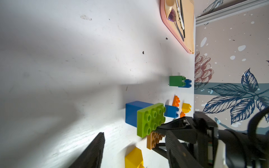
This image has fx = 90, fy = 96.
* **the blue brick at 131,112 sideways correction:** Left 0.4 centimeters.
* **tool tip to the blue brick at 131,112 along axis:** 5.6 centimeters.
